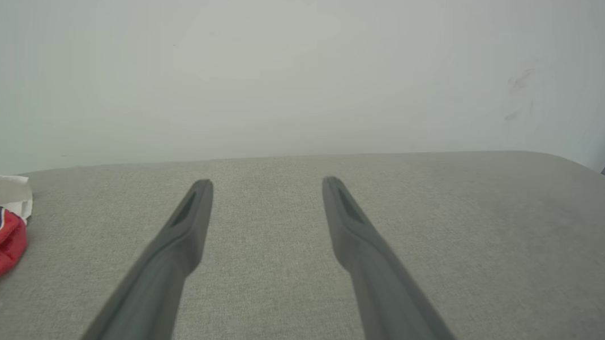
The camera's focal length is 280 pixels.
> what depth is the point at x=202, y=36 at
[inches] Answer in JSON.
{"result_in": 19.9}
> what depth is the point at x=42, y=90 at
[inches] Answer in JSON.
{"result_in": 19.0}
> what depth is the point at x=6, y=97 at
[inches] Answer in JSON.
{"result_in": 18.6}
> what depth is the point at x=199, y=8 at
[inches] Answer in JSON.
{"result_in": 19.0}
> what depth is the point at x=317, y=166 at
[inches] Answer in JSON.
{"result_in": 17.3}
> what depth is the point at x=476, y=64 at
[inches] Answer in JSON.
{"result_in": 26.2}
